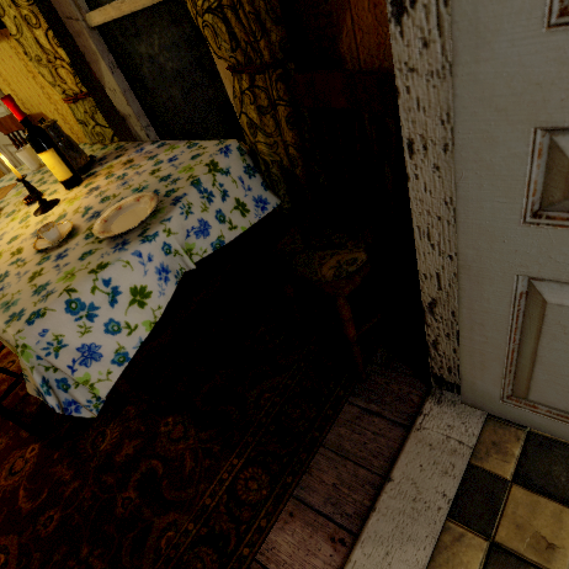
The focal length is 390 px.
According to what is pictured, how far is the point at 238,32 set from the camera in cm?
155

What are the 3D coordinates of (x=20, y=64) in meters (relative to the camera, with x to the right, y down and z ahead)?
(-1.81, -1.48, 2.89)

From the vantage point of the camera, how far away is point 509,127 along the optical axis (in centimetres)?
76

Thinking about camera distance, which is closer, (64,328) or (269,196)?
(64,328)

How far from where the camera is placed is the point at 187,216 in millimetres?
1642

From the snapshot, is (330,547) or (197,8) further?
(197,8)

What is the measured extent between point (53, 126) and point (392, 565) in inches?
102

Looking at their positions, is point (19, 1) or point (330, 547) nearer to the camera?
point (330, 547)

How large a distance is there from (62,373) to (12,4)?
1.95m

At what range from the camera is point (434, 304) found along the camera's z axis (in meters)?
1.26

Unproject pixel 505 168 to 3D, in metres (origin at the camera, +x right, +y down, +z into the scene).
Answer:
(0.44, -0.23, 0.81)

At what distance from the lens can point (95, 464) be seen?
191 centimetres

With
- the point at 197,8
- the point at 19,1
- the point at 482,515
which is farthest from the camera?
the point at 19,1

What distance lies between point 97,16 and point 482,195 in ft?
7.24

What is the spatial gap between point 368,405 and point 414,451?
28cm

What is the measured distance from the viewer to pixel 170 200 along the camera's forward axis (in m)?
1.69

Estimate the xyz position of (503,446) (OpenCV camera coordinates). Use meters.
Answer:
(0.80, 0.60, 1.38)

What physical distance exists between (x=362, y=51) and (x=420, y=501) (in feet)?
5.26

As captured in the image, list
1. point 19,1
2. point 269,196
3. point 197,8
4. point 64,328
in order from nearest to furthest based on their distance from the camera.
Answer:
point 64,328 → point 197,8 → point 269,196 → point 19,1

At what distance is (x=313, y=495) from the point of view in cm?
147

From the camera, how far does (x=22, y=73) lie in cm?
295

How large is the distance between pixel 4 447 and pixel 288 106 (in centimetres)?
238

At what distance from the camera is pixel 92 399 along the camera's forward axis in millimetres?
1485
